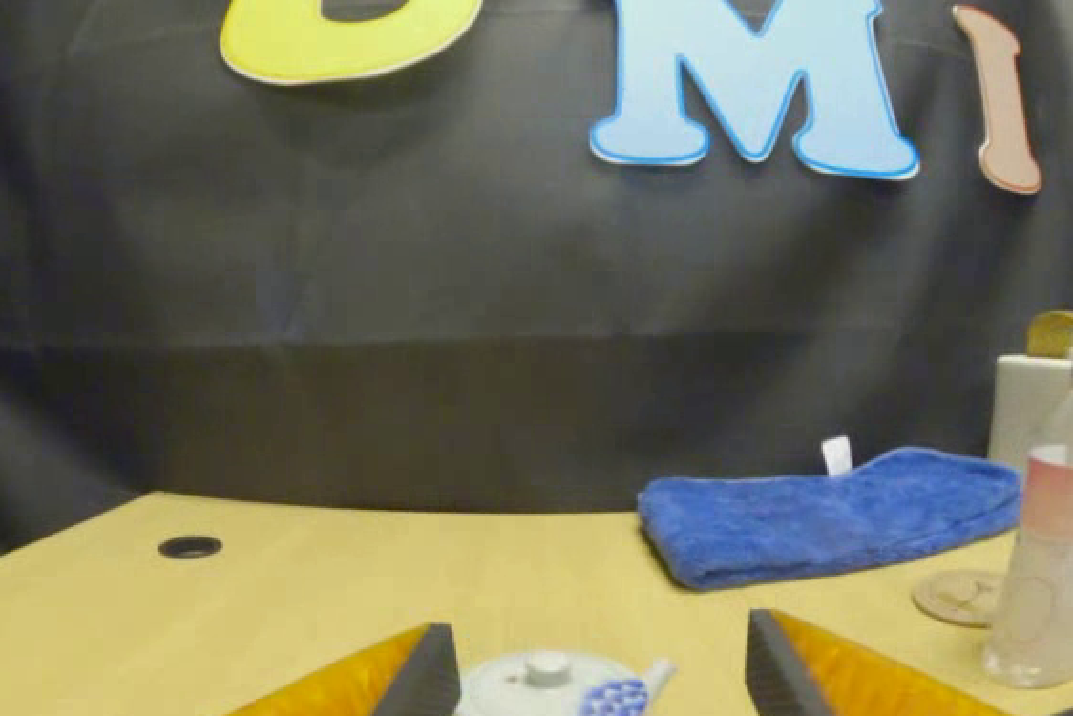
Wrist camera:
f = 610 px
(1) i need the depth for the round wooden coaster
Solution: 34.1 cm, roughly.
